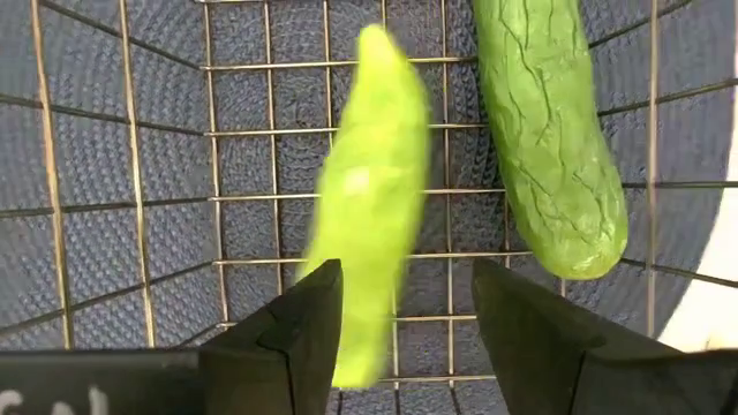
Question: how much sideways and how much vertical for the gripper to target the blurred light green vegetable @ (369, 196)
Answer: The offset is 1.1 centimetres left and 1.6 centimetres up.

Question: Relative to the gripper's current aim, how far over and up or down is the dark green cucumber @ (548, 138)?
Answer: Just 5.0 centimetres right and 3.5 centimetres up.

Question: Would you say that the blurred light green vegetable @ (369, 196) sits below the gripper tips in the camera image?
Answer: No.

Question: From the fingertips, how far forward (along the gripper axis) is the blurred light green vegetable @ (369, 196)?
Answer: 2.8 centimetres forward.

